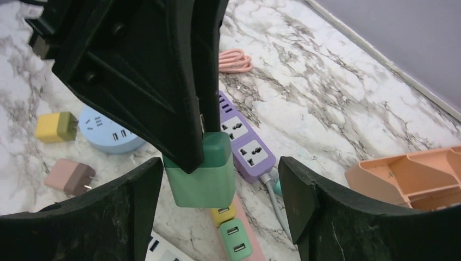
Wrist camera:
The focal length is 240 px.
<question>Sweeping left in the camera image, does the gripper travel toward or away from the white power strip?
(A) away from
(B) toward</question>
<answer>B</answer>
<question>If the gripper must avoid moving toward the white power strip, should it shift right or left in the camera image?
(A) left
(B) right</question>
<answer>B</answer>
